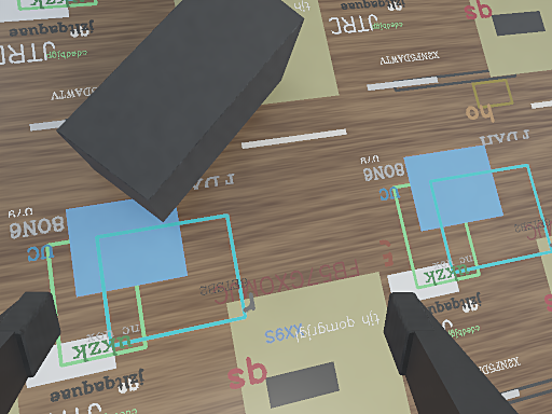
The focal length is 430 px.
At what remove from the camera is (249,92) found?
0.228 meters

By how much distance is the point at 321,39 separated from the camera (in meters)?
0.304

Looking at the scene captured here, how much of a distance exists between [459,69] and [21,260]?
0.321m

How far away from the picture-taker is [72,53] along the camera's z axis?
274 millimetres

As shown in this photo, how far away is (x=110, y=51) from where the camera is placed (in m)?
0.278

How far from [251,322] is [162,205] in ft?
0.302

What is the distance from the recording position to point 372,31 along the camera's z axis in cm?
31.2

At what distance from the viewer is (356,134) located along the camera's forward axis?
11.64 inches

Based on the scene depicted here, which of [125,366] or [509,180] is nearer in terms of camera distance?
[125,366]

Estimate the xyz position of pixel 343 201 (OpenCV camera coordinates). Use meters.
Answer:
(0.045, -0.004, 0.286)

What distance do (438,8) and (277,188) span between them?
189 millimetres

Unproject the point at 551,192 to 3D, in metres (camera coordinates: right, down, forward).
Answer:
(0.201, -0.011, 0.313)

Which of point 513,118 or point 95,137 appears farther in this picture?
point 513,118

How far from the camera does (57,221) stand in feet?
0.836

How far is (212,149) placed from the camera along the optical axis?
0.245 metres

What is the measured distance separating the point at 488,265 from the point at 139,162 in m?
0.239
